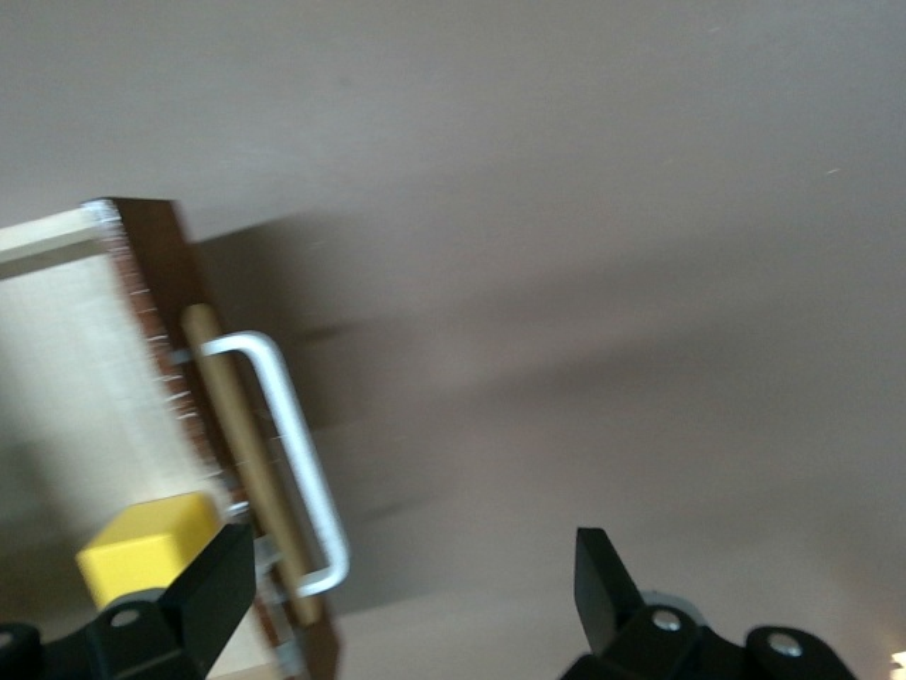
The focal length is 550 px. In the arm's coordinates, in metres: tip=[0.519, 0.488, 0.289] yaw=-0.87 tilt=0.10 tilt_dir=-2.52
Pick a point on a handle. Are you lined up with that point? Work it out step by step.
Handle: at (256, 346)
Going straight down, the gripper lands at: (442, 338)
Error right in the picture ≈ -0.097 m
Error up in the picture ≈ 0.029 m
Picture right, in the arm's axes = (cos(yaw), sin(yaw)) = (cos(-0.87), sin(-0.87)) = (0.645, -0.764)
Picture up, in the arm's axes = (-sin(yaw), cos(yaw)) = (0.764, 0.645)
Move = error right × picture right + error up × picture up = -0.097 × (0.645, -0.764) + 0.029 × (0.764, 0.645) = (-0.040, 0.093) m
New position = tip + move = (0.519, 0.488) + (-0.040, 0.093) = (0.479, 0.581) m
Distance to move = √((-0.040)² + 0.093²) = 0.101 m
Lined up (within 0.02 m)? 0.101 ≥ 0.02, so no
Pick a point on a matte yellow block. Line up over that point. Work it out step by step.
Matte yellow block: at (156, 537)
Going straight down, the gripper lands at: (442, 338)
Error right in the picture ≈ -0.167 m
Error up in the picture ≈ -0.086 m
Picture right, in the arm's axes = (cos(yaw), sin(yaw)) = (cos(-0.87), sin(-0.87)) = (0.645, -0.764)
Picture up, in the arm's axes = (-sin(yaw), cos(yaw)) = (0.764, 0.645)
Move = error right × picture right + error up × picture up = -0.167 × (0.645, -0.764) + (-0.086) × (0.764, 0.645) = (-0.173, 0.072) m
New position = tip + move = (0.519, 0.488) + (-0.173, 0.072) = (0.346, 0.560) m
Distance to move = √((-0.173)² + 0.072²) = 0.187 m
Already lined up (within 0.02 m)? 0.187 ≥ 0.02, so no
